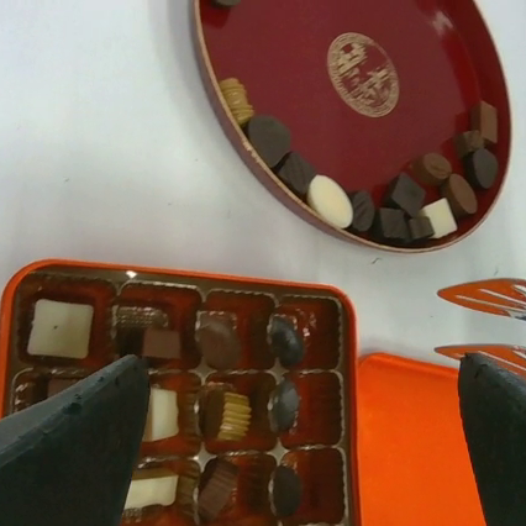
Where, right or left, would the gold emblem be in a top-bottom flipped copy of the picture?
right
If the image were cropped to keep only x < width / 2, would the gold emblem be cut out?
yes
